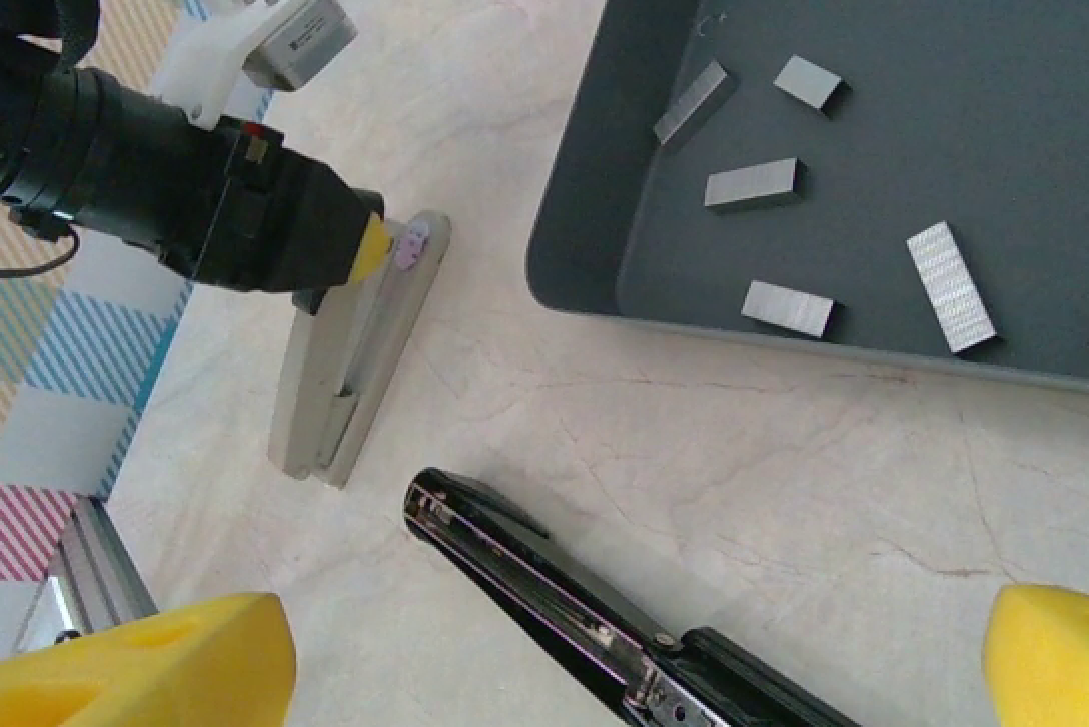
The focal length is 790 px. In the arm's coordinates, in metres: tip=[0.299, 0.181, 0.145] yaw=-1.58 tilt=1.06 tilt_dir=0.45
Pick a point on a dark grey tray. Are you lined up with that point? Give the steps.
Dark grey tray: pixel (1043, 23)
Spot straight below the gripper: (988, 664)
Error right in the picture: about 0.051 m
Error up in the picture: about 0.165 m
Picture right, in the arm's axes = (cos(yaw), sin(yaw)) = (cos(-1.58), sin(-1.58)) = (-0.009, -1.000)
Picture up, in the arm's axes = (-sin(yaw), cos(yaw)) = (1.000, -0.009)
Move = error right * picture right + error up * picture up = 0.051 * (-0.009, -1.000) + 0.165 * (1.000, -0.009) = (0.165, -0.052) m
Goal = tip + move = (0.299, 0.181) + (0.165, -0.052) = (0.464, 0.129) m
Length of the move = sqrt(0.165^2 + (-0.052)^2) = 0.173 m
Lined up (within 0.02 m)? 0.173 >= 0.02, so no
